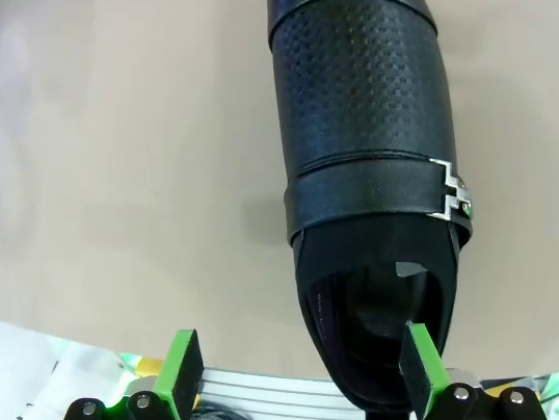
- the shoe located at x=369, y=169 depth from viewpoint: 13.7 centimetres
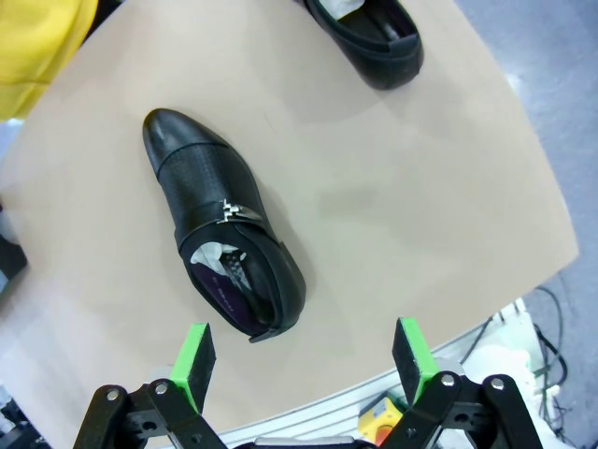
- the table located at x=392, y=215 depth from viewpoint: 34.6 centimetres
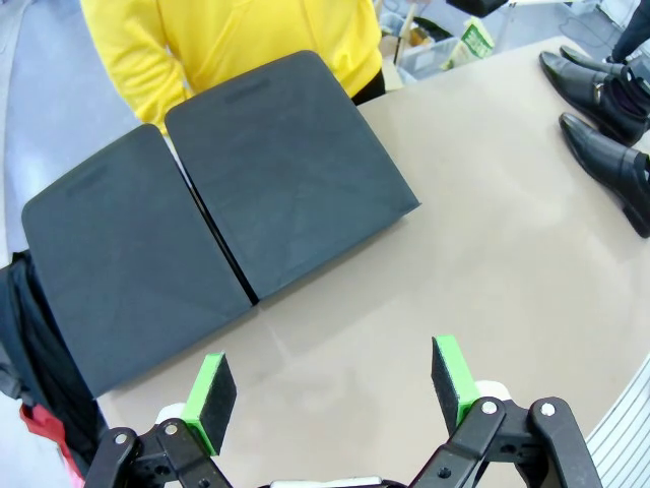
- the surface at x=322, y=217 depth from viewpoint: 40.1 centimetres
